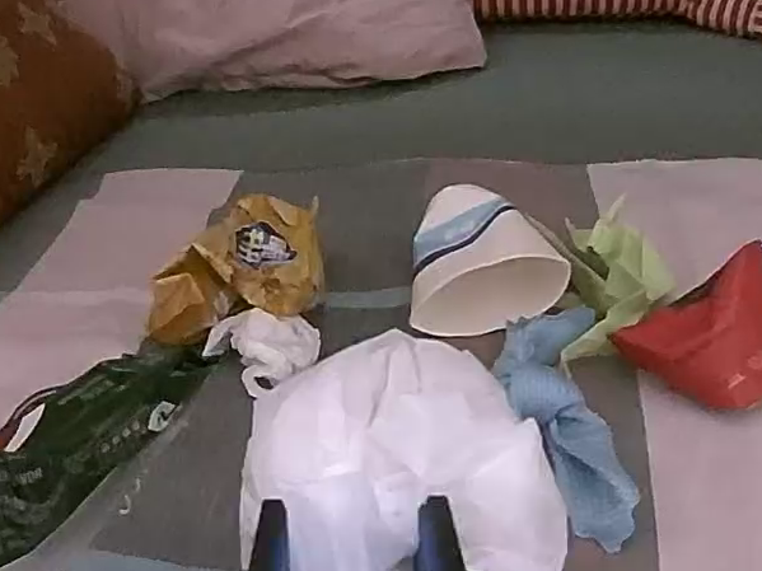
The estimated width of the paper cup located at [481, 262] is 89 millimeters.
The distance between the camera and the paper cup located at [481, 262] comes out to 407 millimeters.
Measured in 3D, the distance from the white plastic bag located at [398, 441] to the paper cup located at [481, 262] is 281 millimeters.
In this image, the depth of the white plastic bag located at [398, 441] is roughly 137 millimeters.
